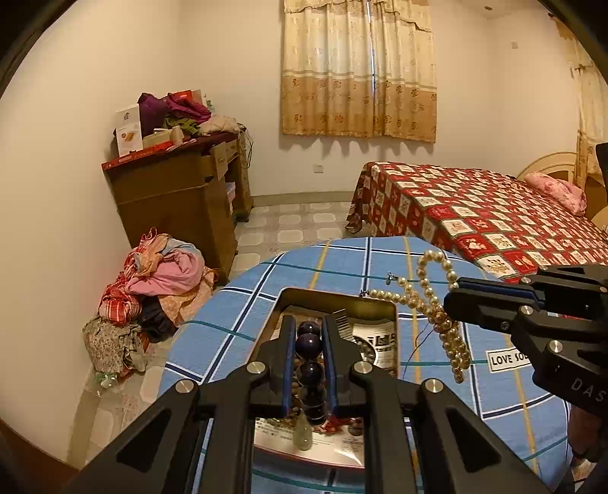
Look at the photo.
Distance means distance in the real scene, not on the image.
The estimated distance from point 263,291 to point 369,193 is 1.115 meters.
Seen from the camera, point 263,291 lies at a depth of 0.353 meters.
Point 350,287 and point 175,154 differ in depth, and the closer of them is point 350,287.
